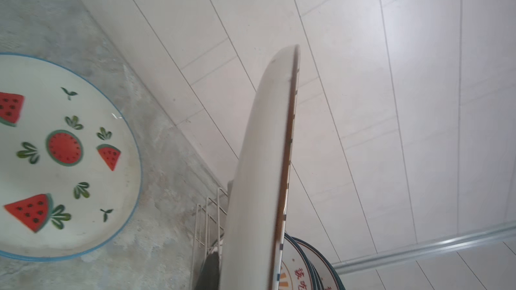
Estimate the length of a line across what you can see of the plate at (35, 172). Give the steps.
True size ≈ 19.2 cm
Opposite edges: (33, 57), (33, 260)
Apparent size = 260 - 57 = 203 px
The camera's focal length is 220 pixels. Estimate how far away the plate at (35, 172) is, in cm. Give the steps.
Distance from the camera = focal length * true size / apparent size = 220 * 19.2 / 203 = 20.8 cm
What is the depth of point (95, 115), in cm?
29.2
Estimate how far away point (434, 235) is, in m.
0.742
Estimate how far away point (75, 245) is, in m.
0.210
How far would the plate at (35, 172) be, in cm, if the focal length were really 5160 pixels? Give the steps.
Distance from the camera = focal length * true size / apparent size = 5160 * 19.2 / 203 = 488.0 cm
